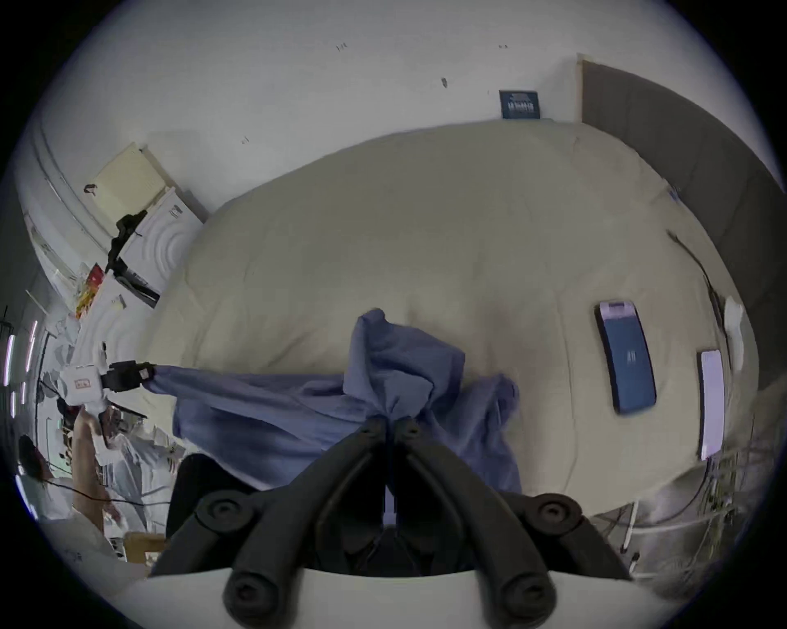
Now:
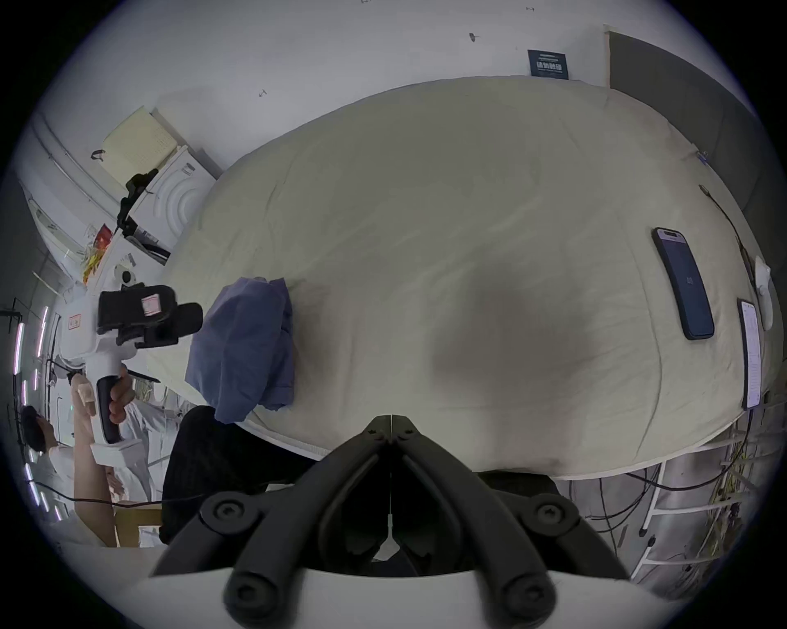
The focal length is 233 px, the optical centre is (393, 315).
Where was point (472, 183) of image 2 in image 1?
[418, 274]
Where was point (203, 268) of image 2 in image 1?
[191, 327]
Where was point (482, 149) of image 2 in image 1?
[434, 229]
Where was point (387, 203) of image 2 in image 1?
[344, 293]
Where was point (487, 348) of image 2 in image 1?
hidden
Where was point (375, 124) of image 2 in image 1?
[344, 190]
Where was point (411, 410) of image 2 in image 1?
hidden
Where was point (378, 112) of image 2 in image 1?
[349, 173]
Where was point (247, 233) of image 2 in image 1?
[229, 300]
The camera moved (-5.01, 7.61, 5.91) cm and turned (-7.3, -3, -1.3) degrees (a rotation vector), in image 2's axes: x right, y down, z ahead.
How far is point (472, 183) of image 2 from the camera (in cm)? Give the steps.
Match in image 1: (418, 274)
Lens distortion: too large to triangulate
Estimated depth ~ 27.5 cm
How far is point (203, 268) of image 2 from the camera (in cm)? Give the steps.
Match in image 1: (191, 327)
Lens distortion: too large to triangulate
Estimated depth ~ 46.4 cm
